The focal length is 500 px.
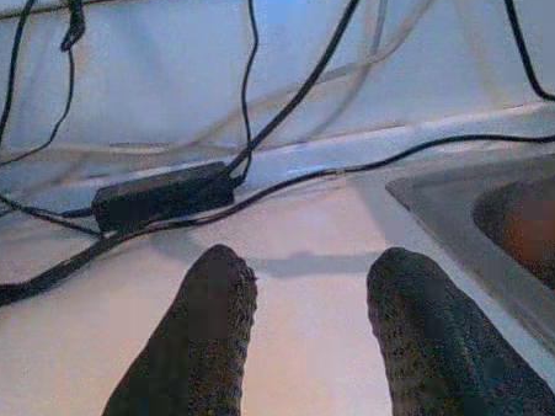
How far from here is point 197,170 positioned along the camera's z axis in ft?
1.625

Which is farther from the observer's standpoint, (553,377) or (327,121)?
(327,121)

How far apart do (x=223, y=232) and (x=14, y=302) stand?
169mm

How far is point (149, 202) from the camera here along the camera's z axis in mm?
467

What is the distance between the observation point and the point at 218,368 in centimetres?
6.8

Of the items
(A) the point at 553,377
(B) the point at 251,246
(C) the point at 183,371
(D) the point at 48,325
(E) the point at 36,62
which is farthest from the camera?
(E) the point at 36,62

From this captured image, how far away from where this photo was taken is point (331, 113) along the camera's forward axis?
0.518 metres

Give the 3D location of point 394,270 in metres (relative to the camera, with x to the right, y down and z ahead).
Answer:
(0.021, 0.012, 0.092)

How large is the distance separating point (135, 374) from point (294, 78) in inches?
18.07

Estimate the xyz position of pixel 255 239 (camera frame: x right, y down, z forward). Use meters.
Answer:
(-0.018, 0.026, 0.407)

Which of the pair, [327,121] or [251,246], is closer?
[251,246]

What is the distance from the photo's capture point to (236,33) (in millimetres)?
482

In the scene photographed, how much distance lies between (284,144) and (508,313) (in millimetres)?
315

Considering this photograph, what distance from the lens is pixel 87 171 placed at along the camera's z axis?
51.2 centimetres

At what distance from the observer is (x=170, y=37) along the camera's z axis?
1.578 ft

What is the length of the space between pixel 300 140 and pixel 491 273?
10.78 inches

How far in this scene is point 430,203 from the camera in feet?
1.377

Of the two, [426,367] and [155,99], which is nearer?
[426,367]

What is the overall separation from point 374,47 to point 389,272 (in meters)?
0.429

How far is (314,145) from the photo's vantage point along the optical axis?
1.710 feet

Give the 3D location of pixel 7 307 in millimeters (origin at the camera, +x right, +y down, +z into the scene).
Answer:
(-193, 71, 350)

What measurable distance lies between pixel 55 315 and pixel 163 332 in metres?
0.292

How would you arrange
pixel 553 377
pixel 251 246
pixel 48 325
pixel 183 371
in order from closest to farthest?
pixel 183 371 < pixel 553 377 < pixel 48 325 < pixel 251 246
